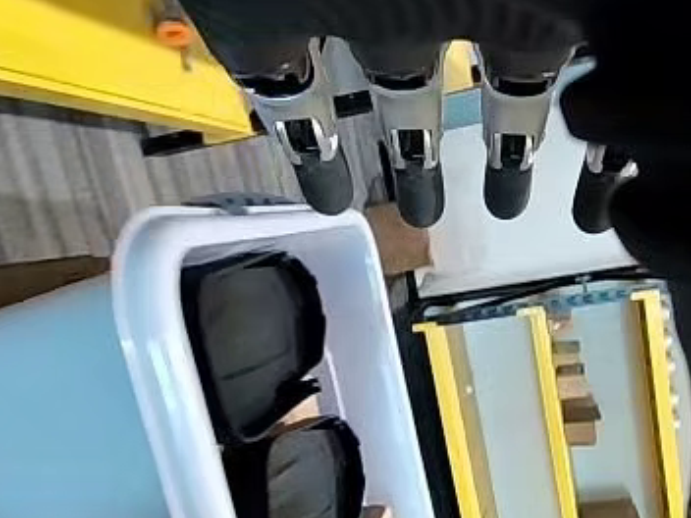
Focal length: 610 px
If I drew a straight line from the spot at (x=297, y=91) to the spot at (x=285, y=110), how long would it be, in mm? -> 9 millimetres
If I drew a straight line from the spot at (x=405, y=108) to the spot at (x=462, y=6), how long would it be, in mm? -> 92 millimetres
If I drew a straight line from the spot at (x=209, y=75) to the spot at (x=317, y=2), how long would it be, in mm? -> 778 millimetres
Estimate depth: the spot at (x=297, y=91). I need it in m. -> 0.149 metres
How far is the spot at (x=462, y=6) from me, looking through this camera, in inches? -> 3.1 inches
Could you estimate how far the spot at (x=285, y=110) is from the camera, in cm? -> 15.7 centimetres
